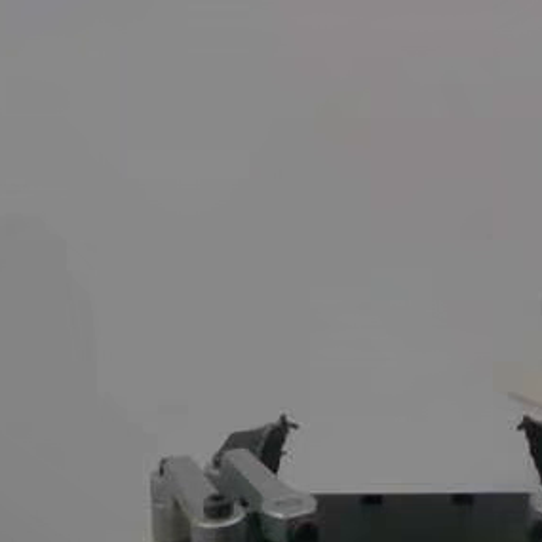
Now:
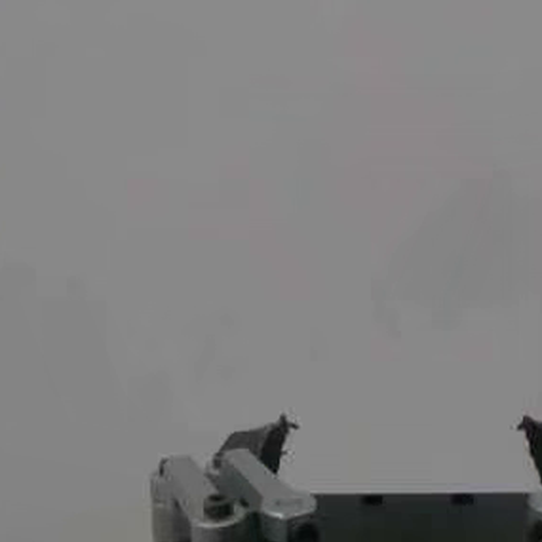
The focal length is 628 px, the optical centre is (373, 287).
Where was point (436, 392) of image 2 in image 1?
[423, 350]
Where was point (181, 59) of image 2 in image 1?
[157, 16]
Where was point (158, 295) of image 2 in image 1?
[141, 258]
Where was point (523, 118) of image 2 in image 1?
[507, 73]
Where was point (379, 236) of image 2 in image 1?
[363, 195]
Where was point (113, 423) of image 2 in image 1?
[100, 387]
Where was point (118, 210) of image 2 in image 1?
[98, 172]
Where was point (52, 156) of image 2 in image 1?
[28, 118]
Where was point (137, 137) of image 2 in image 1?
[115, 97]
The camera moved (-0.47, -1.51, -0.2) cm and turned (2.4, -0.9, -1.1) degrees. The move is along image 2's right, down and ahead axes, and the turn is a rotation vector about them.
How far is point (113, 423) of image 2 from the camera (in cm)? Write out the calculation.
Match in image 1: (100, 387)
Lens distortion: small
Without the rotation = (100, 387) rotated by (-2.4, 0.9, 1.1) degrees = (108, 408)
Disparity in y = 408 − 423 = -15 px
Pixels from centre = 408 − 287 = 121 px
Depth = (focal length × move down − pixels from centre × move ahead) / disparity = (628 × (-1.51) − 121 × (-0.2)) / (-15) = (-948.28 − (-24.2)) / (-15) = -924.08 / (-15) = 61.6 cm
